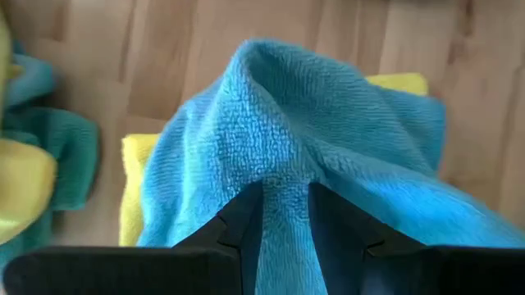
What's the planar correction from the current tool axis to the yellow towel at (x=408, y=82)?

Right: 78 mm / up: 39 mm

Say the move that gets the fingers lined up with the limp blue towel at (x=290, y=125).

Right: 1 mm / up: 27 mm

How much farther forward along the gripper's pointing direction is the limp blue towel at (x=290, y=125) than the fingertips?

9 mm

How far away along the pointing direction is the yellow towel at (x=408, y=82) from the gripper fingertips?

69 mm

